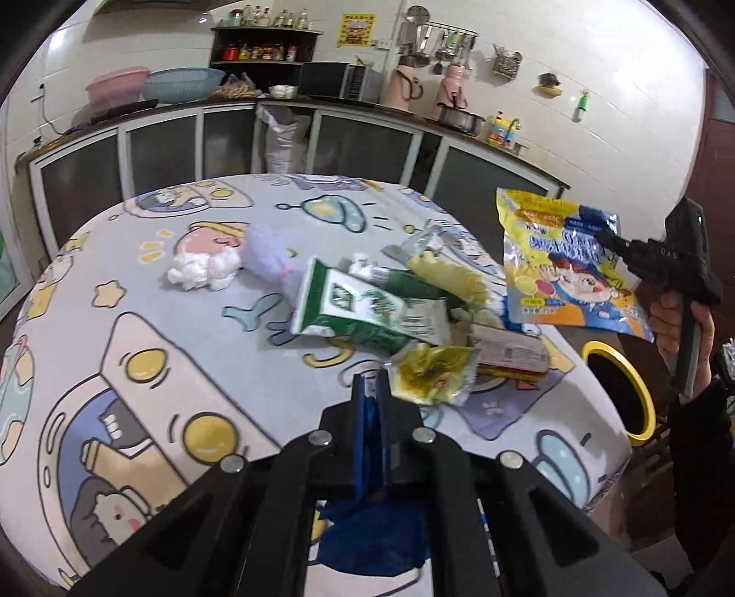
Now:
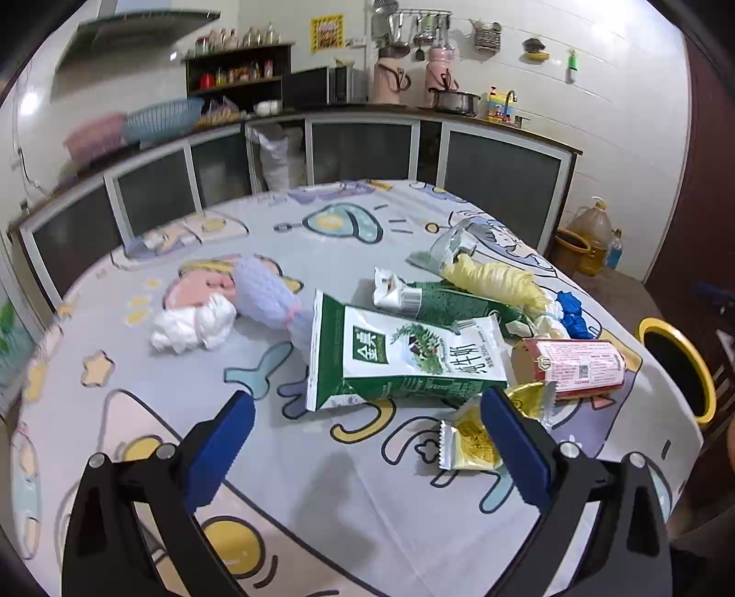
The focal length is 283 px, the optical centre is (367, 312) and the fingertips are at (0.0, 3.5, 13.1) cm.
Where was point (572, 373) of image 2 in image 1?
[498, 352]
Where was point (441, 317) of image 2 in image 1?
[399, 292]
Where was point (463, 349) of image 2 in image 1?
[412, 318]
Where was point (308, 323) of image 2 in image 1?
[298, 278]
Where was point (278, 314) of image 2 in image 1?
[276, 269]
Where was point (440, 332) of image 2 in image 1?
[396, 300]
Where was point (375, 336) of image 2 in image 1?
[347, 293]
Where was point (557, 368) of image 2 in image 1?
[485, 345]
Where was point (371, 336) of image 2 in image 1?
[344, 292]
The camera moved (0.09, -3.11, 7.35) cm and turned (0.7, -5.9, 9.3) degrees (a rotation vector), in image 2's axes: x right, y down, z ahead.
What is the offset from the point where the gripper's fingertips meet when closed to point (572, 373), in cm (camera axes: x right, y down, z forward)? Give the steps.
Match in image 1: (498, 352)
Lens distortion: too large to triangulate
Estimated depth: about 18.7 cm
Right of the camera: about 17.2 cm
Down from the camera: about 5.1 cm
From the fingertips = (right, down, depth) - fingertips = (17.2, 5.1, 18.7) - (0.0, 3.5, 13.1) = (17.2, 1.6, 5.6) cm
Is that point where the fingertips would close? no
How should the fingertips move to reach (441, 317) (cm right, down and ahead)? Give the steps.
Match in image 1: (399, 292)
Lens distortion: small
Corrected for the turn = (399, 292) rotated by (-0.7, 5.9, -9.3) degrees = (425, 288)
Parallax in y = 288 - 317 = -29 px
Pixels from centre = 288 - 312 = -24 px
Depth = (focal length * move down - pixels from centre * move ahead) / parallax = (283 * (-3.11) - (-24) * 7.35) / (-29) = (-880.13 - (-176.4)) / (-29) = -703.73 / (-29) = 24.3 cm
Right of the camera = (x - centre x) * depth / focal length = (441 - 367) * 24.3 / 283 = 6.4 cm
Down from the camera = (y - centre y) * depth / focal length = (317 - 312) * 24.3 / 283 = 0.4 cm
From the fingertips = (right, down, depth) - fingertips = (6.4, 0.4, 24.3) - (0.0, 3.5, 13.1) = (6.4, -3.1, 11.2) cm
Is that point where the fingertips would close? no
